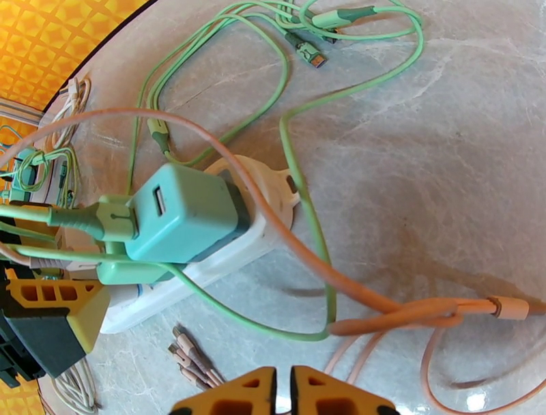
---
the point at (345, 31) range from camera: 15 centimetres.
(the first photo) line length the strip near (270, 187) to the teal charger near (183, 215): 5 centimetres.
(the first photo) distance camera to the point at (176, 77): 22 centimetres.
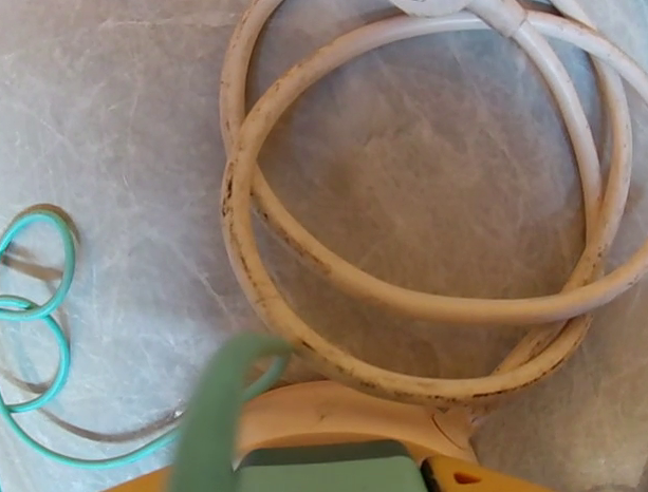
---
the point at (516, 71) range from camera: 12 centimetres.
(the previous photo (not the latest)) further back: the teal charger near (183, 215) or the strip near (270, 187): The strip.
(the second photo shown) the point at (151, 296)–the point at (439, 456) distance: 9 centimetres.
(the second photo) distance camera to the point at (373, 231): 12 centimetres.
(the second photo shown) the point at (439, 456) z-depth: 8 centimetres.
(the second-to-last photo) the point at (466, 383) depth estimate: 11 centimetres.
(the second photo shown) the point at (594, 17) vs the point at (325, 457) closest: The point at (325, 457).
